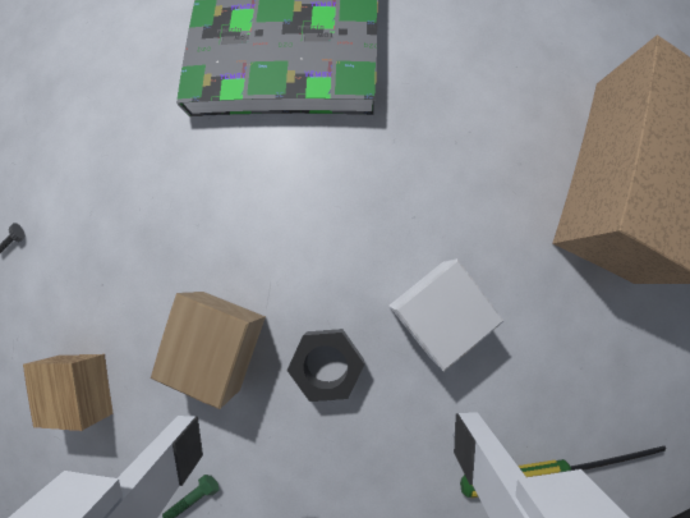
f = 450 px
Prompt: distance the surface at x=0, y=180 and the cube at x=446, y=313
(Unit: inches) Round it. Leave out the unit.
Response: 13

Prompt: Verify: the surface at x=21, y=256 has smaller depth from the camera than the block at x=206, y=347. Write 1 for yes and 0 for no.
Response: 0

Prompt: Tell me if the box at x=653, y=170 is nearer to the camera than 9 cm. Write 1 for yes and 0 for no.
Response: 0

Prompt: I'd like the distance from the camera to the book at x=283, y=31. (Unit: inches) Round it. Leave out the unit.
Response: 10

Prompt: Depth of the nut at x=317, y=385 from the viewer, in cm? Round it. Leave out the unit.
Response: 25

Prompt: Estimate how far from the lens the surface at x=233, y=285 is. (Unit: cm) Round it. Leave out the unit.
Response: 27

